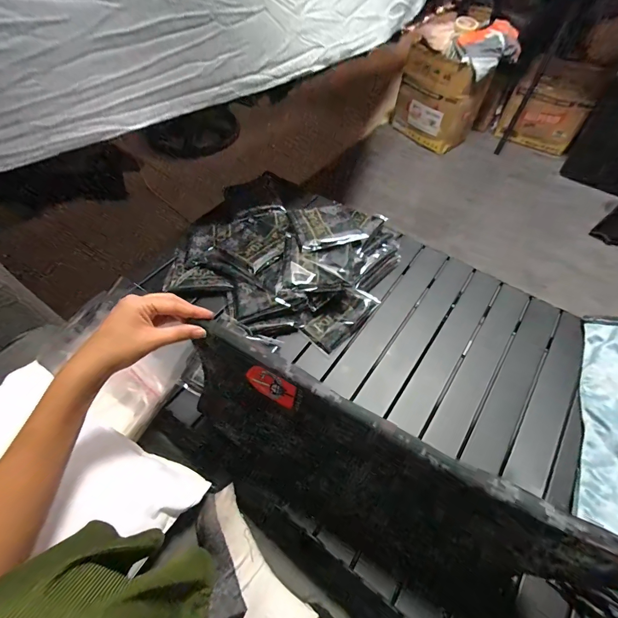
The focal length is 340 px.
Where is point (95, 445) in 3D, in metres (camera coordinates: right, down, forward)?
(-0.278, 0.177, 0.432)

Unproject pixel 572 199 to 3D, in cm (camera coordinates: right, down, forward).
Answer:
(128.2, -53.2, 166.1)

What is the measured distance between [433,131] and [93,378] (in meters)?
1.90

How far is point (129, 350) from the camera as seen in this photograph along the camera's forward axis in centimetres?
33.4

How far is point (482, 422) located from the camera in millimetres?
534

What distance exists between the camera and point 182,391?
54.6 cm

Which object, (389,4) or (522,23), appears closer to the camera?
(389,4)

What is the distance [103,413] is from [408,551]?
47.5 centimetres

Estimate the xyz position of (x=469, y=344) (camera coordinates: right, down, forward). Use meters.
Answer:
(0.292, 0.065, 0.617)

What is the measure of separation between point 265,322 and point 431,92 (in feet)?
5.24

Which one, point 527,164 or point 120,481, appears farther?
point 527,164

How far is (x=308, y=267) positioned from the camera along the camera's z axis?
618 mm

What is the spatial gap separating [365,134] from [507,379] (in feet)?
5.85

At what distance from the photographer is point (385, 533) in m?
0.44

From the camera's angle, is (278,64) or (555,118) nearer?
(278,64)

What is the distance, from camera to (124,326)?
328 mm

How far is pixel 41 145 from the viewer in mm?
539

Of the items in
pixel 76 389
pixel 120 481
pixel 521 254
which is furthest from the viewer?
pixel 521 254

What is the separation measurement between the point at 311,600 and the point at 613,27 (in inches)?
87.39

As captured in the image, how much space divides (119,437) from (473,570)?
1.578 ft

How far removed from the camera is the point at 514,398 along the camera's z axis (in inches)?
22.21

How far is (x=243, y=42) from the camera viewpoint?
0.55 metres

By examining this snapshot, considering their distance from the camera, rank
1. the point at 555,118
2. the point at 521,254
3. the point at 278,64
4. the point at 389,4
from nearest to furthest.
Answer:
the point at 278,64 < the point at 389,4 < the point at 521,254 < the point at 555,118
